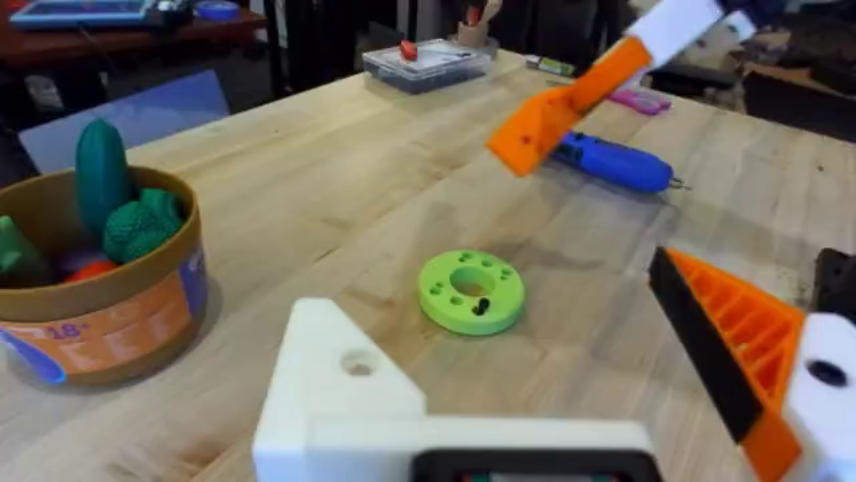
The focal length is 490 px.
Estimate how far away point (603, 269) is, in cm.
46.5
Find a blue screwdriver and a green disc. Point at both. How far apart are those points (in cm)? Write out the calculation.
Blue screwdriver: pixel (625, 166), depth: about 57.0 cm
Green disc: pixel (471, 283), depth: about 42.6 cm
Gap in the image plane: about 23.1 cm
Depth gap = 57.0 - 42.6 = 14.4 cm
Straight-line distance = sqrt(gap in the image plane^2 + depth gap^2) = sqrt(23.1^2 + 14.4^2) = 27.2 cm
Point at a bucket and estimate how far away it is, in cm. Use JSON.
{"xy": [99, 328], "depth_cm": 28.4}
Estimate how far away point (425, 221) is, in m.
0.506
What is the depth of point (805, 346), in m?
0.120
